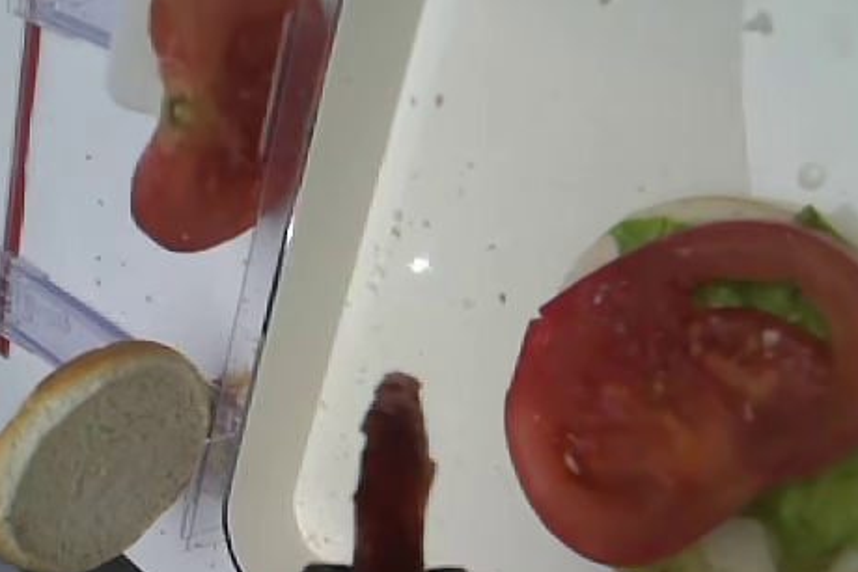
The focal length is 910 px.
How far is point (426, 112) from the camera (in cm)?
26.1
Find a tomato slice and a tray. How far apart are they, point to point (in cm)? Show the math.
Tomato slice: at (655, 410), depth ≈ 20.2 cm
Tray: at (510, 108), depth ≈ 24.5 cm
Offset across the image ≈ 8.4 cm
Depth offset = 24.5 − 20.2 = 4.3 cm
Distance = √(offset across the image² + depth offset²) = √(8.4² + 4.3²) = 9.4 cm
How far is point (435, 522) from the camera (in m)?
0.283
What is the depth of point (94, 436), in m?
0.292
